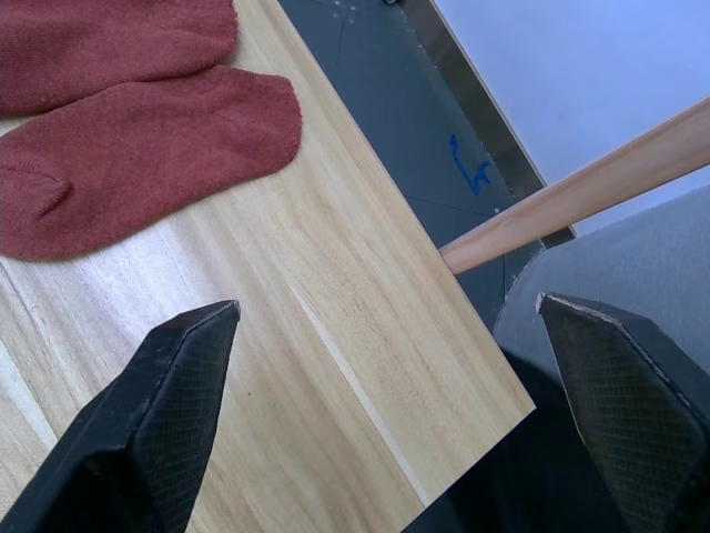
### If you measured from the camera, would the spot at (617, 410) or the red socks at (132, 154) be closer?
the spot at (617, 410)

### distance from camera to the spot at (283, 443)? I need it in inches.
8 in

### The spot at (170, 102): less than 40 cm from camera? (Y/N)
Y

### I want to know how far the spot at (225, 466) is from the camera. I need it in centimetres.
19 cm

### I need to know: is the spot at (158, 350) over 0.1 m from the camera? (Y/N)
N

